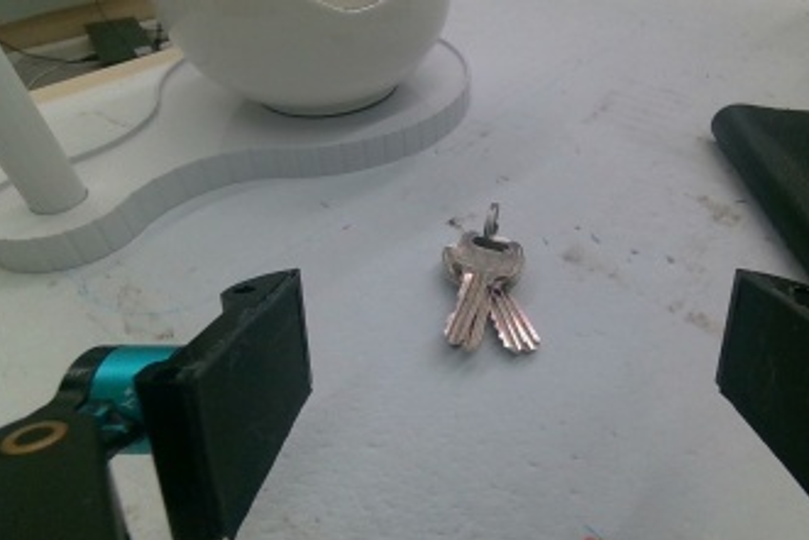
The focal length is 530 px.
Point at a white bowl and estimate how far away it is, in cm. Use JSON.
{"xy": [314, 57], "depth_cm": 21.8}
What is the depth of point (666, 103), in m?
0.31
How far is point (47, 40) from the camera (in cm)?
192.8
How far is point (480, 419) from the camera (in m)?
0.16
